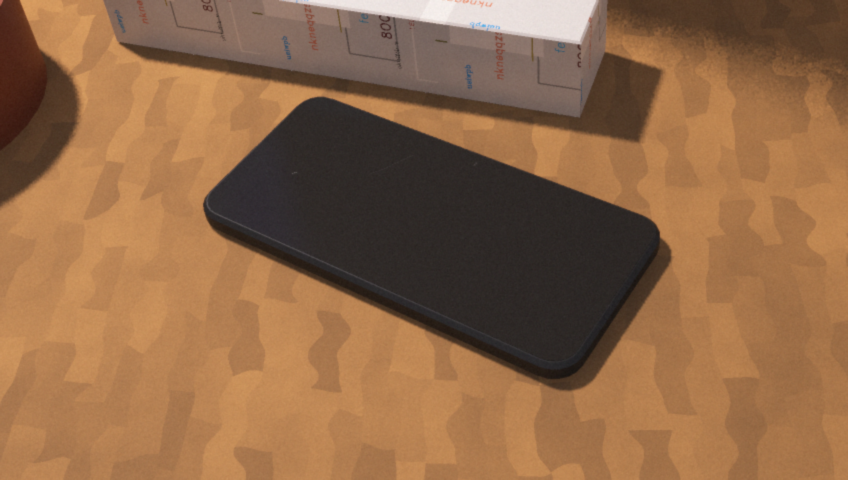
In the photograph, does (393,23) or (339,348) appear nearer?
(339,348)

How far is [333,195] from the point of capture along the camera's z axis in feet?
1.380

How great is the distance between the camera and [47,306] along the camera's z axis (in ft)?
1.336

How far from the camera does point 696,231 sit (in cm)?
40.6

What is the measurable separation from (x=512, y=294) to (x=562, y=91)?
0.096 metres

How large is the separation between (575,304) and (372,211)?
0.264 ft

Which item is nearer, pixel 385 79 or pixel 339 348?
pixel 339 348

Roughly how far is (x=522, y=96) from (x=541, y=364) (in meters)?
0.126

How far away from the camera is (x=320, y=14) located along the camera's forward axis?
0.455 meters

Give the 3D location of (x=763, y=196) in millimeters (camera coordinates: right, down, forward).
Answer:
(118, -15, 415)

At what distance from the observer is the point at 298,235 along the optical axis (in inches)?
16.10

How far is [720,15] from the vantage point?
48.5 cm

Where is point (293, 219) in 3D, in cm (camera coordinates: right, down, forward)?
(-4.5, -0.7, 41.4)

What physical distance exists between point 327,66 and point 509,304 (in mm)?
145

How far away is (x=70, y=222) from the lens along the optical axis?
43.4 centimetres

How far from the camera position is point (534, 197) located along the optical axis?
1.352 ft

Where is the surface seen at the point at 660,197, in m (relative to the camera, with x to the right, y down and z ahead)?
(0.083, -0.015, 0.419)

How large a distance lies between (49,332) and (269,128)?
0.116 metres

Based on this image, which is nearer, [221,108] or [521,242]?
[521,242]

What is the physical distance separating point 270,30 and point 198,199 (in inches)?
3.09

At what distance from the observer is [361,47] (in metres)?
0.460
